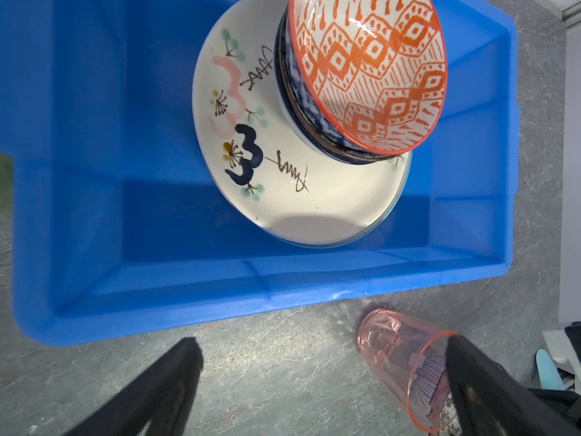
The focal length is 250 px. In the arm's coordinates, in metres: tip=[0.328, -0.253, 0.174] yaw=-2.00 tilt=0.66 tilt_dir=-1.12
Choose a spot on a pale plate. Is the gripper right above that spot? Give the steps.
Pale plate: at (314, 199)
Going straight down, the gripper lands at: (268, 303)
Offset right in the picture ≈ 0.058 m
Offset up in the picture ≈ 0.064 m
Picture right, in the arm's axes = (cos(yaw), sin(yaw)) = (cos(-2.00), sin(-2.00)) = (-0.416, -0.909)
Picture up, in the arm's axes = (-sin(yaw), cos(yaw)) = (0.909, -0.416)
Move = offset right × picture right + offset up × picture up = 0.058 × (-0.416, -0.909) + 0.064 × (0.909, -0.416) = (0.034, -0.079) m
Goal = tip + move = (0.328, -0.253) + (0.034, -0.079) = (0.362, -0.332) m
Distance to move = √(0.034² + (-0.079)²) = 0.086 m
Lined up (within 0.02 m)? 0.086 ≥ 0.02, so no
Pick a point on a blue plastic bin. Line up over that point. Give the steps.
Blue plastic bin: at (137, 253)
Going straight down, the gripper lands at: (268, 303)
Offset right in the picture ≈ -0.079 m
Offset up in the picture ≈ 0.022 m
Picture right, in the arm's axes = (cos(yaw), sin(yaw)) = (cos(-2.00), sin(-2.00)) = (-0.416, -0.909)
Picture up, in the arm's axes = (-sin(yaw), cos(yaw)) = (0.909, -0.416)
Move = offset right × picture right + offset up × picture up = -0.079 × (-0.416, -0.909) + 0.022 × (0.909, -0.416) = (0.053, 0.063) m
Goal = tip + move = (0.328, -0.253) + (0.053, 0.063) = (0.381, -0.190) m
Distance to move = √(0.053² + 0.063²) = 0.082 m
Lined up already (within 0.02 m)? 0.082 ≥ 0.02, so no
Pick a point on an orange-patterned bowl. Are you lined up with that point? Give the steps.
Orange-patterned bowl: at (366, 47)
Going straight down, the gripper lands at: (268, 303)
Offset right in the picture ≈ 0.076 m
Offset up in the picture ≈ 0.170 m
Picture right, in the arm's axes = (cos(yaw), sin(yaw)) = (cos(-2.00), sin(-2.00)) = (-0.416, -0.909)
Picture up, in the arm's axes = (-sin(yaw), cos(yaw)) = (0.909, -0.416)
Move = offset right × picture right + offset up × picture up = 0.076 × (-0.416, -0.909) + 0.170 × (0.909, -0.416) = (0.123, -0.140) m
Goal = tip + move = (0.328, -0.253) + (0.123, -0.140) = (0.451, -0.393) m
Distance to move = √(0.123² + (-0.140)²) = 0.186 m
Lined up (within 0.02 m)? 0.186 ≥ 0.02, so no
